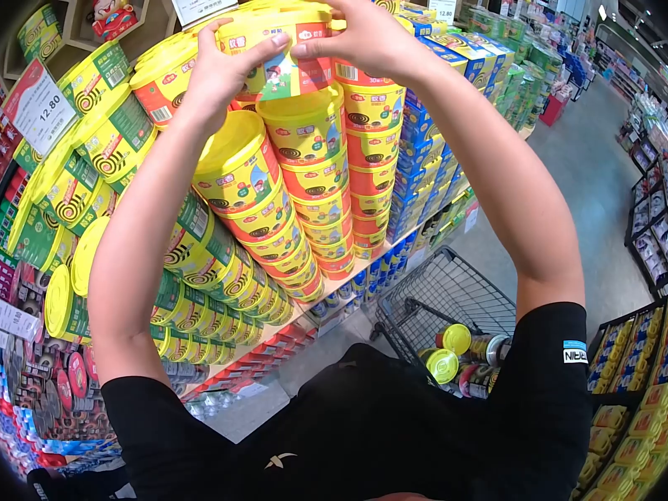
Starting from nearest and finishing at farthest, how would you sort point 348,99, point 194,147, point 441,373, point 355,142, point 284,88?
1. point 194,147
2. point 284,88
3. point 348,99
4. point 355,142
5. point 441,373

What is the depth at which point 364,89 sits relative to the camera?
346 mm

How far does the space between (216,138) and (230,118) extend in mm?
45

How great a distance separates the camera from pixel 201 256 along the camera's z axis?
379 mm

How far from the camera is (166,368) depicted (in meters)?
0.57

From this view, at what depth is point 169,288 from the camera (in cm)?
40.5

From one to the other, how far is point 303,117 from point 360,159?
19.4cm

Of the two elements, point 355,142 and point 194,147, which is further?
point 355,142

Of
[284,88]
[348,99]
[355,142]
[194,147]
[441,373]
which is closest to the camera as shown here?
[194,147]

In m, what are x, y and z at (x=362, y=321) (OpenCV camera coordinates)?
(0.173, 0.441, 1.540)

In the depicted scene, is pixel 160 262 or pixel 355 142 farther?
pixel 355 142

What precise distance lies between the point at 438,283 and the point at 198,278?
976 millimetres

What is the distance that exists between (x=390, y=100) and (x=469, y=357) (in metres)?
1.05

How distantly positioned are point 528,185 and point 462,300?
970mm

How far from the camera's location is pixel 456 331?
959 millimetres

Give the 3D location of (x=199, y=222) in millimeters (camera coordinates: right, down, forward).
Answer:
(-206, -43, 353)

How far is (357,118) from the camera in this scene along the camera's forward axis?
40.8 cm

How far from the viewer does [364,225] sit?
2.465 ft

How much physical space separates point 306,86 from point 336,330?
1.42 meters

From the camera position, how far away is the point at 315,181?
1.452 feet

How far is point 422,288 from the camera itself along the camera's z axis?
111.9 cm

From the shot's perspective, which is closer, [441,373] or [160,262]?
[160,262]

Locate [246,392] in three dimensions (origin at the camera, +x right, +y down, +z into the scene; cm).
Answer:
(-45.0, 72.3, 110.8)
